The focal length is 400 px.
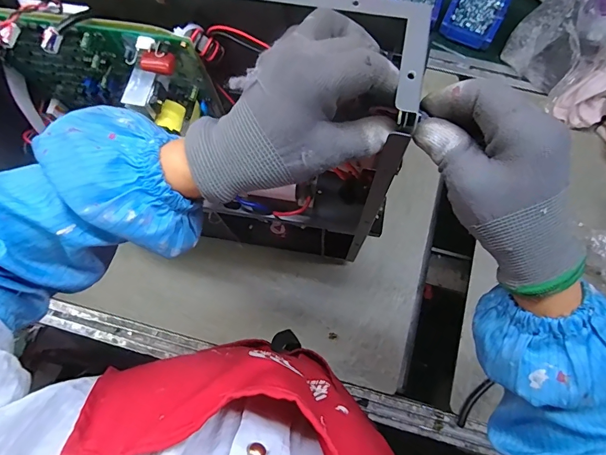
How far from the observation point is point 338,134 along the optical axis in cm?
24.3

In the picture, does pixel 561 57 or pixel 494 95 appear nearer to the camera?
pixel 494 95

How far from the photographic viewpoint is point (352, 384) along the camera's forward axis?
62.6 cm

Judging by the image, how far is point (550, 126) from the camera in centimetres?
21.5

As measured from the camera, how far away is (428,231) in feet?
2.30

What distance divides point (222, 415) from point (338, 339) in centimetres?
41.8

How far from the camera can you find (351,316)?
25.87 inches

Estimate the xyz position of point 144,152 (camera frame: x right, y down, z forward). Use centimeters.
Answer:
(-10.2, -4.9, 26.2)

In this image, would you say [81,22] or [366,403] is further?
[366,403]

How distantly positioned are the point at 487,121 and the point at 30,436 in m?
0.30

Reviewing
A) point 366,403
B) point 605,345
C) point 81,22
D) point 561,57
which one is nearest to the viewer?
point 605,345

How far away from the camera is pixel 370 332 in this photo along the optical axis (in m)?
0.65

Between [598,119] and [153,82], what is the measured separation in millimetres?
761

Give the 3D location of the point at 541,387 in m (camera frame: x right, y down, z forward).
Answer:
(0.151, 0.101, 0.245)

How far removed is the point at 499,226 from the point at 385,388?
467mm

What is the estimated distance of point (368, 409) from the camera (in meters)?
0.62

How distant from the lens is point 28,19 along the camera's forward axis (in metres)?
0.30

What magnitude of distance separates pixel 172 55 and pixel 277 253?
1.365 feet

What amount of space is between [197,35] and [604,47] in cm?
74.4

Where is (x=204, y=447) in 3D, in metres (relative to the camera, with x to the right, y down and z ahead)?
(-0.055, 0.123, 0.224)

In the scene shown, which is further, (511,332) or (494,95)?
(511,332)

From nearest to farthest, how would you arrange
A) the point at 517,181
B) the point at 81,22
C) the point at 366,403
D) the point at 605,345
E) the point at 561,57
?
the point at 517,181
the point at 605,345
the point at 81,22
the point at 366,403
the point at 561,57

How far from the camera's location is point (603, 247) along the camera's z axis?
0.58m
